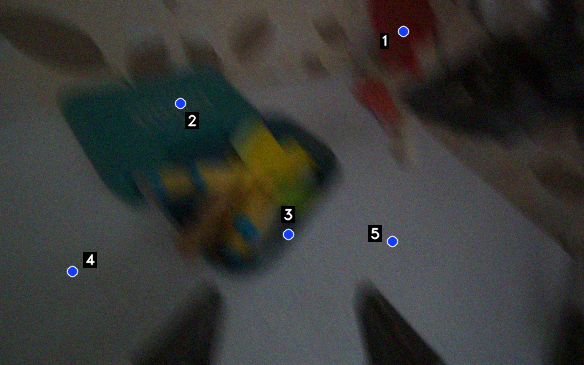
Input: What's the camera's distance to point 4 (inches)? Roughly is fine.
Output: 9
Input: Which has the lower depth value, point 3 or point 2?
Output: point 3
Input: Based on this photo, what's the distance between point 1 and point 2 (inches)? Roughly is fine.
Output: 13
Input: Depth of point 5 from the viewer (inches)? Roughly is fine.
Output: 14
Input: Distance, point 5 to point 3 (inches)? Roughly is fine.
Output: 8
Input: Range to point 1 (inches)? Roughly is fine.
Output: 9
